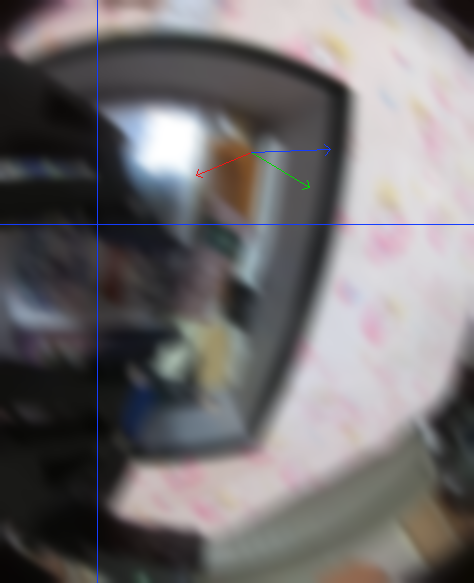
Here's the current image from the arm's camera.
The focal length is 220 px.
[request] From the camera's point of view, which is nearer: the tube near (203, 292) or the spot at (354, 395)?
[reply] tube near (203, 292)
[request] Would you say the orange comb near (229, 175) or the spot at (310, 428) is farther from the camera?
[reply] spot at (310, 428)
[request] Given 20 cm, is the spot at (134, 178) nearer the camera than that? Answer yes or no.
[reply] Yes
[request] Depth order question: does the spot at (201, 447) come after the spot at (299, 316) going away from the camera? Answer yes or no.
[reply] Yes
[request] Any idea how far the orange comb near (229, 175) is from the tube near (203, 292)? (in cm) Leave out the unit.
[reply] 8.2
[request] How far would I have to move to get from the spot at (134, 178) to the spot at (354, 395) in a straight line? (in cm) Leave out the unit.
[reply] 49.3
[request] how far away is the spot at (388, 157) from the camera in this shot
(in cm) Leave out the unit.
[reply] 18.0
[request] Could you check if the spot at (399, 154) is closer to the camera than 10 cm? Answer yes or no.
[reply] No
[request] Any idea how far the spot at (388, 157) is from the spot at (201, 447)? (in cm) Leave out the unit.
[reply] 37.3
